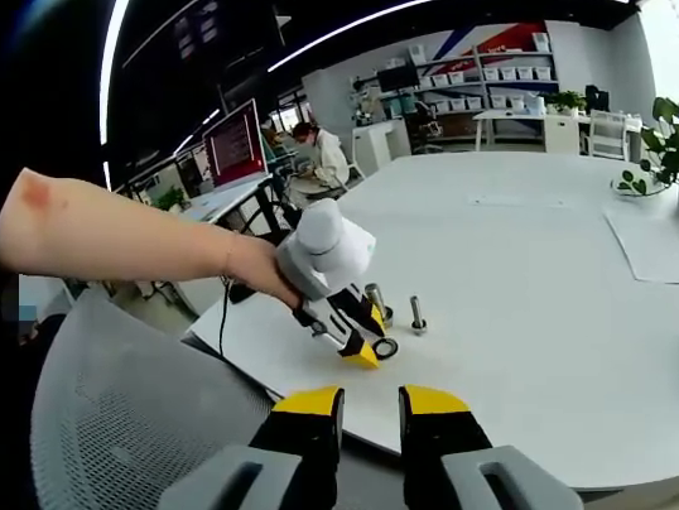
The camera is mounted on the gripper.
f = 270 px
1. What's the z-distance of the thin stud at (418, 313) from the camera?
About 12.4 inches from the camera.
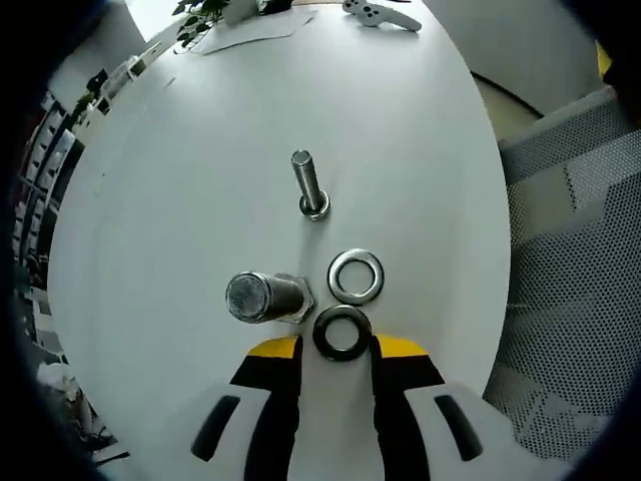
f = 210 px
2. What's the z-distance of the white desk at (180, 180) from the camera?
About 6.5 inches from the camera.
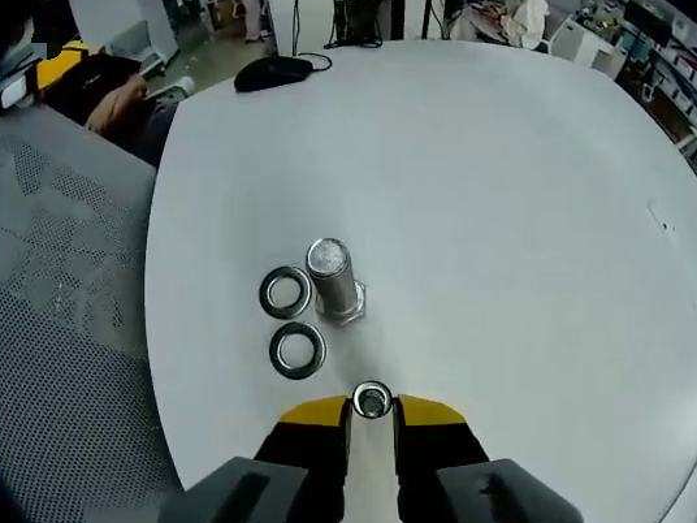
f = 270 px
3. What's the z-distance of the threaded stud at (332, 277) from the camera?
About 4.3 inches from the camera.
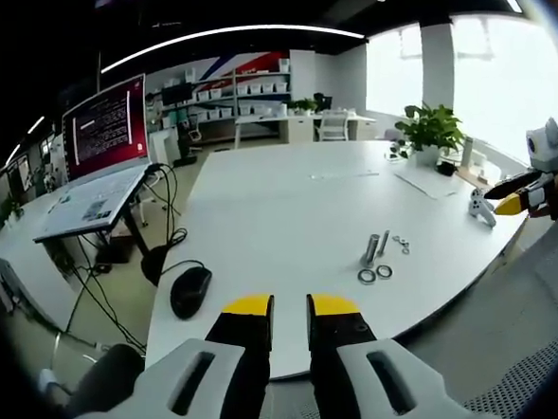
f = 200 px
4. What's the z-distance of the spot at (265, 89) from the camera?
About 172.2 inches from the camera.
